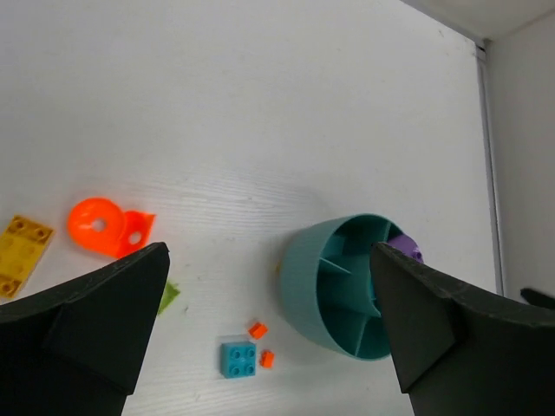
Which vertical line of a 3x3 composition grid lies farther from the yellow face brick at pixel x=23, y=242: left or right? Answer in JSON.
=> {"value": "right"}
If the camera panned left, would the yellow face brick at pixel x=23, y=242's distance from the centre of the view grow? Answer in JSON.
=> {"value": "no"}
